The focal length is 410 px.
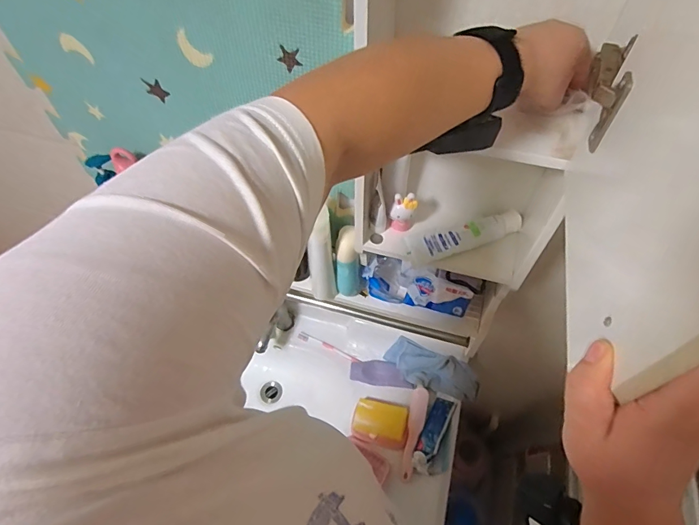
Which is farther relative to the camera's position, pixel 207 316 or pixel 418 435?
pixel 418 435

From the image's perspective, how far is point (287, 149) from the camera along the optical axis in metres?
0.201

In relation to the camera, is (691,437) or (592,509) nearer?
(691,437)

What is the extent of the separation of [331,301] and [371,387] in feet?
1.135

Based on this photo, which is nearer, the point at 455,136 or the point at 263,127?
the point at 263,127

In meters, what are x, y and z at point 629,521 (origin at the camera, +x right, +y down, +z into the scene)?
(0.159, 0.147, 0.231)

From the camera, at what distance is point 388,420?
3.022 feet

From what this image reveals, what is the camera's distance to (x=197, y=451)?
0.155 meters

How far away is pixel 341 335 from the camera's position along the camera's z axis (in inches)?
42.13

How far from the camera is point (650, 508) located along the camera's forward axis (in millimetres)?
224

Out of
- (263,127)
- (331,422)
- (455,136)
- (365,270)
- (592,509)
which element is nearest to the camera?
(263,127)

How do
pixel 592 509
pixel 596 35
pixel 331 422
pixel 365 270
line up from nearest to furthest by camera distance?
pixel 592 509, pixel 596 35, pixel 365 270, pixel 331 422

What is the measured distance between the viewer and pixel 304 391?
3.602 feet

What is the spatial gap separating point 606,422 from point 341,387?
0.872 meters

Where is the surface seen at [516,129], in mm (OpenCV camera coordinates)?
(167, -134, 408)

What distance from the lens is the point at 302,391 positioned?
1105 mm

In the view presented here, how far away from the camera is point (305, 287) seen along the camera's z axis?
80.0cm

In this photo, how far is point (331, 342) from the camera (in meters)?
1.075

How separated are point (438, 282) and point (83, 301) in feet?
1.973

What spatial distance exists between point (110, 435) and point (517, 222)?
1.875 ft

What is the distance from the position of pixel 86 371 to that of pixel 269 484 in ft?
0.359

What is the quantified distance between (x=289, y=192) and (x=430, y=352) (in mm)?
854

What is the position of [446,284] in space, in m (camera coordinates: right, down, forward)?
(0.161, 0.037, 0.675)
